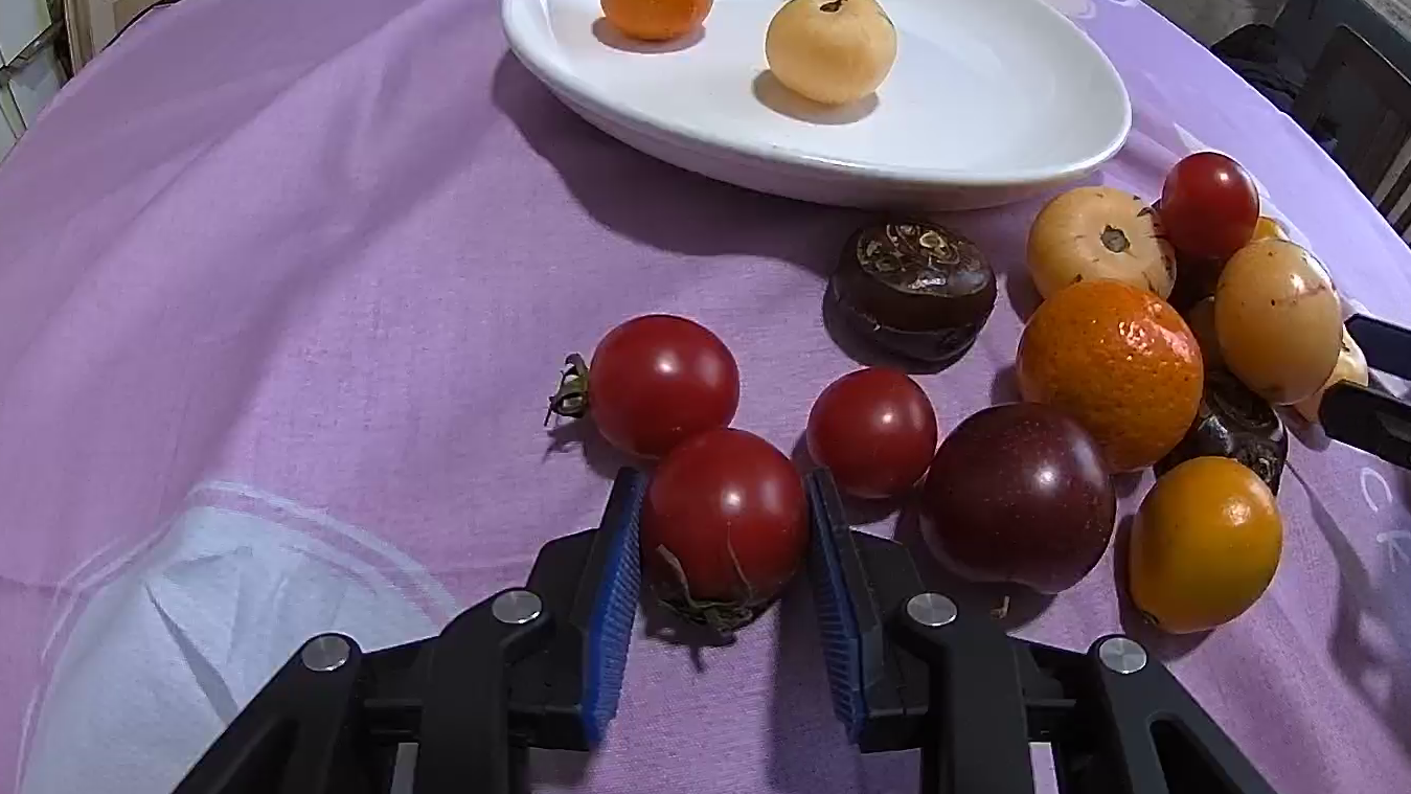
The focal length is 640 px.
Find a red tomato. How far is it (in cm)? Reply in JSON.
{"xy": [724, 517], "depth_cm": 10.0}
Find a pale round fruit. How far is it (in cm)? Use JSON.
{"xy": [831, 43], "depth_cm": 19.8}
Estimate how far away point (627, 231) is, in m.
0.183
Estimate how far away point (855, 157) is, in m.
0.204
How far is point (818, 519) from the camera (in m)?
0.106
